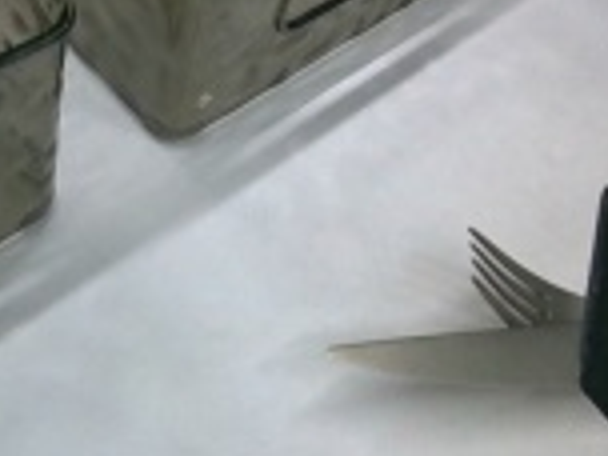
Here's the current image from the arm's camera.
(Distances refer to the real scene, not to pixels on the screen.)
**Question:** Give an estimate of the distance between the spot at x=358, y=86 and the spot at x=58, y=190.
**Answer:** They're about 108 millimeters apart.

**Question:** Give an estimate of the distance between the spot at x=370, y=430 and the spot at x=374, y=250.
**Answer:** They're about 54 millimeters apart.

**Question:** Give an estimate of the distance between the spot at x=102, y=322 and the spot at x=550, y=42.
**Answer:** They're about 198 millimeters apart.

